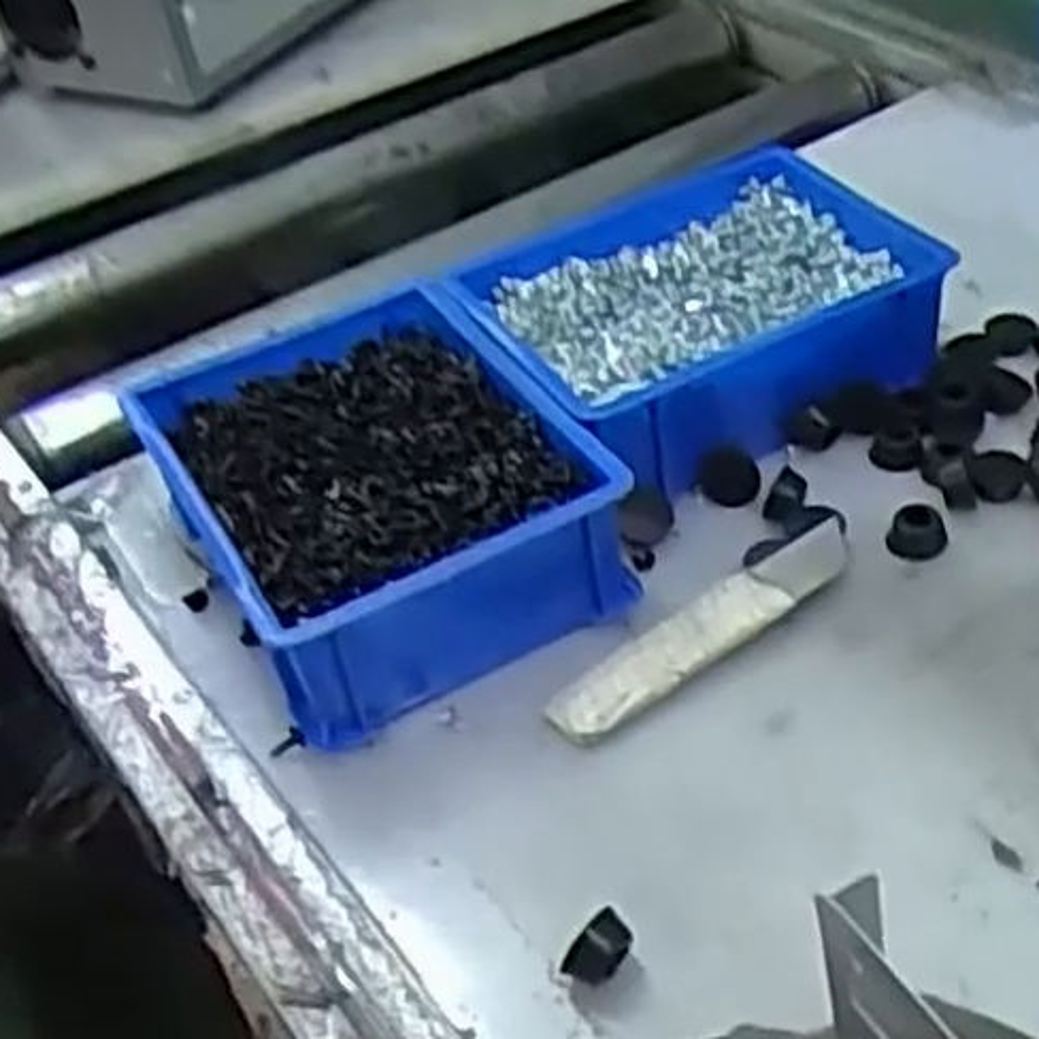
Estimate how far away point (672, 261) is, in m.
0.647
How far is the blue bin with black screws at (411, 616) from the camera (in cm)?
59.9
